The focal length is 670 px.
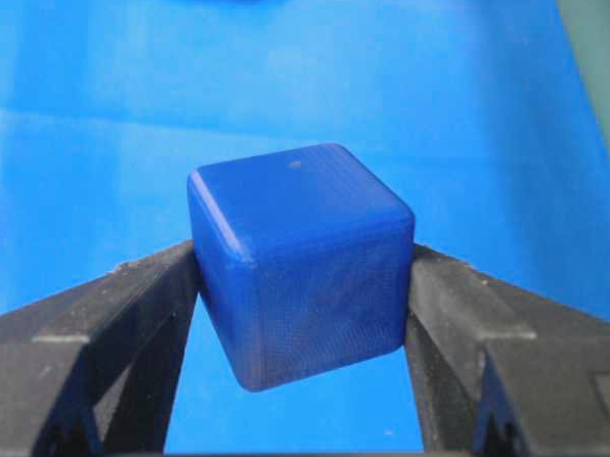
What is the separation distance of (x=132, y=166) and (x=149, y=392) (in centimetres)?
41.0

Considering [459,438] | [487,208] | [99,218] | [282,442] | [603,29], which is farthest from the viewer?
[603,29]

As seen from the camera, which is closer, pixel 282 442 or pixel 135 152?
pixel 282 442

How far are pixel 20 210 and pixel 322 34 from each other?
1.048ft

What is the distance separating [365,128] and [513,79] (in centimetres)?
17.0

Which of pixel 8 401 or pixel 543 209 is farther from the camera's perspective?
pixel 543 209

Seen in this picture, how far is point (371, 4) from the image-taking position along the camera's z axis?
663mm

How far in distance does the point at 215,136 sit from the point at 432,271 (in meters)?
0.439

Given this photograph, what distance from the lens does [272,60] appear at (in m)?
0.600

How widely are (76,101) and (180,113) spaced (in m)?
0.084

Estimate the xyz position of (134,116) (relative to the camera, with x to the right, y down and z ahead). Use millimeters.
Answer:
(-139, -92, 539)

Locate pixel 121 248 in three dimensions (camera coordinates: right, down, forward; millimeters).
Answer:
(-131, 15, 474)

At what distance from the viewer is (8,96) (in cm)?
52.5

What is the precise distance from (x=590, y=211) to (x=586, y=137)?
0.085m

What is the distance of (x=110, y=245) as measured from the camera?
1.553 feet

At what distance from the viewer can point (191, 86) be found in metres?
0.568

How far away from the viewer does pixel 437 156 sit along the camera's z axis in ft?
1.886

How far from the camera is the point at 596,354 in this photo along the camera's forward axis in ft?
0.275

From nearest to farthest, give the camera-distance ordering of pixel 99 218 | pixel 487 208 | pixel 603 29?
pixel 99 218
pixel 487 208
pixel 603 29

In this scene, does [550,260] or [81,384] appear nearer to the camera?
[81,384]

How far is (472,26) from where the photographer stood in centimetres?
67.2

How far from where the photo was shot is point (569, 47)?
27.14 inches

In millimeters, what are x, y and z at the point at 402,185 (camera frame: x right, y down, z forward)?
(81, -36, 552)
